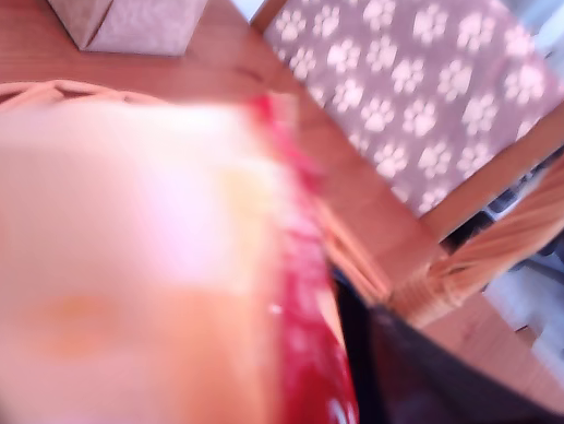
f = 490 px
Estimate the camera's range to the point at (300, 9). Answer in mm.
The camera is 527 mm from the point at (300, 9).
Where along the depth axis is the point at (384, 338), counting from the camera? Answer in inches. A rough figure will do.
Somewhere near 4 in.
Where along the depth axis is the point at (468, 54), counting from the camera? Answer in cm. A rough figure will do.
Somewhere near 44 cm.
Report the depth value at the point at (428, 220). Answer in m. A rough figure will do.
0.48 m from the camera.
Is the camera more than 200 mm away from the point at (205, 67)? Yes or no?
yes
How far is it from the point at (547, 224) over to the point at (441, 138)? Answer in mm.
Roughly 348 mm.
